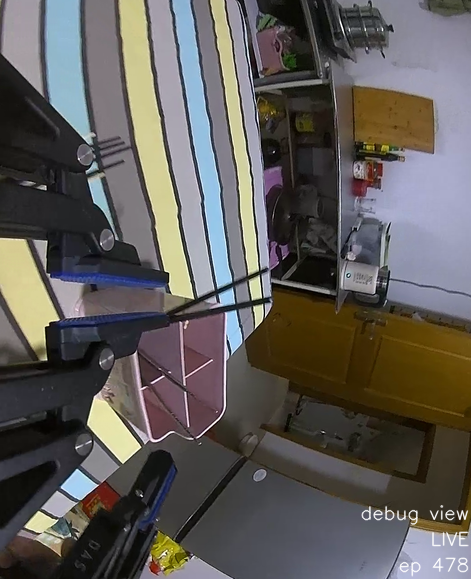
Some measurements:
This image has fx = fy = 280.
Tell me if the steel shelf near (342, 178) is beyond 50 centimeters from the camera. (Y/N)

Y

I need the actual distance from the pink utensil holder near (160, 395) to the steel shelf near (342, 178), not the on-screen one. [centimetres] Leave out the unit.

110.3

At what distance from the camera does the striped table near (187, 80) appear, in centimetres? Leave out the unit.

32.4

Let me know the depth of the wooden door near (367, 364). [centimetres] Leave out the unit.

154.7

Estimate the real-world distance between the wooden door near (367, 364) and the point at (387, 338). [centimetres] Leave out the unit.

26.1

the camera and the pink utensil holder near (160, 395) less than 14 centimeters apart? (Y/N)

N

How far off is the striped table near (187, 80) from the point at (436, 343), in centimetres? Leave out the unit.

156.5

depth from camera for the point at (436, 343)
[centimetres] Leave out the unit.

119.3

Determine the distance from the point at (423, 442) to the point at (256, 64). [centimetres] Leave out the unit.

376.6

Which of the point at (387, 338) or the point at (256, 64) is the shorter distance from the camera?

point at (256, 64)

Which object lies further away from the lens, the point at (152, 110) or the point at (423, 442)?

point at (423, 442)

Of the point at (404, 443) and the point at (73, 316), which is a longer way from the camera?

point at (404, 443)

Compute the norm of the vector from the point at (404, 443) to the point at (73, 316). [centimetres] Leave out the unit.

376.7

